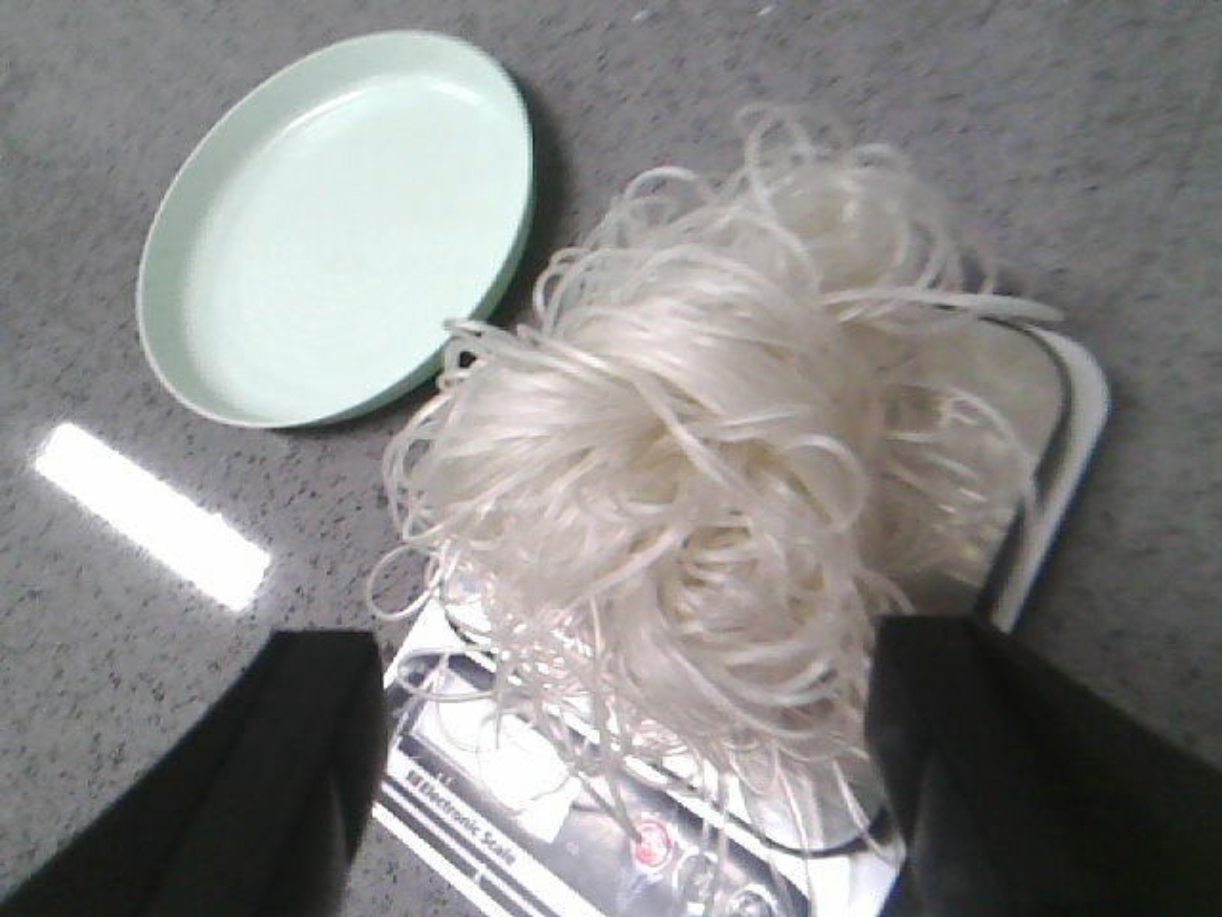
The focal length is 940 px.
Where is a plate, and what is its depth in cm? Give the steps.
Pixel: (346, 214)
Opposite edges: (184, 404), (494, 61)
Span in the image = √((494 - 184)² + (404 - 61)²) = 462 px
True span ≈ 18.0 cm
Depth = focal length × true span / span in the image = 940 × 18.0 / 462 = 36.6 cm
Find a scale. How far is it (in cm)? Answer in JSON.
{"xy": [493, 812], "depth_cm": 26.2}
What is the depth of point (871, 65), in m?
0.336
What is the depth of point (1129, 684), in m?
0.237
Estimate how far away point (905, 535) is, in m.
0.234
